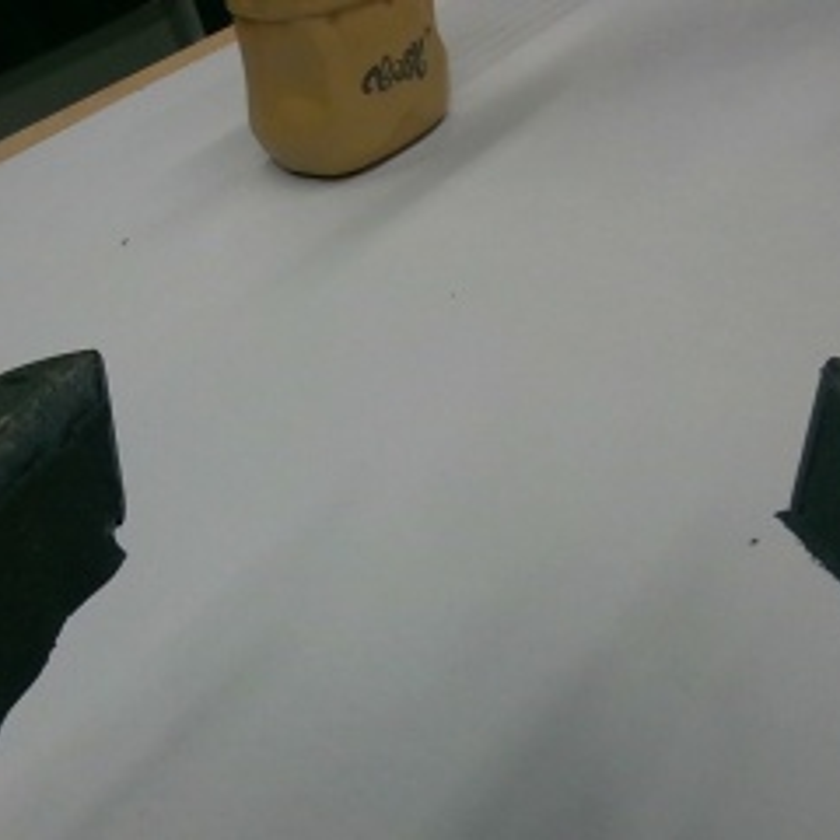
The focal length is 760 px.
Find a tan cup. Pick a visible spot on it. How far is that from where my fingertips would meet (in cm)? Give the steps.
Where the fingertips would meet: at (471, 463), depth ≈ 11.2 cm
Tan cup: at (344, 57), depth ≈ 27.1 cm
Forward = object depth - fingertip depth = 27.1 - 11.2 = 15.9 cm
Right of the fingertips ≈ -3.0 cm
Down from the fingertips ≈ -13.6 cm
Straight-line distance = √(forward² + right² + down²) = √(15.9² + (-3.0)² + (-13.6)²) = 21.1 cm
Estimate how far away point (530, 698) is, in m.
0.139
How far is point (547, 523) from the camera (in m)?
0.166
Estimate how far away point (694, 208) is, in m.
0.242
